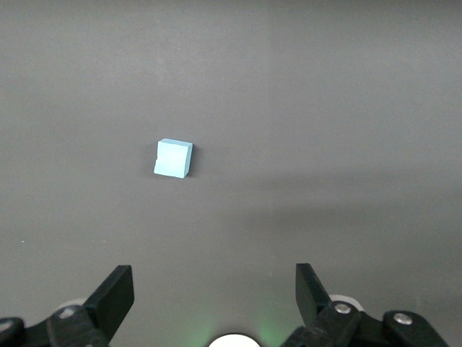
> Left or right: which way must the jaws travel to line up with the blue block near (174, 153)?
left
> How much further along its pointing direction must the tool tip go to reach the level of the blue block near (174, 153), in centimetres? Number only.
37.6
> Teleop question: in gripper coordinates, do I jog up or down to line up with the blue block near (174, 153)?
up
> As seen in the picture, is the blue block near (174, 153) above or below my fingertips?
above
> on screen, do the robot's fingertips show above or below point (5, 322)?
above
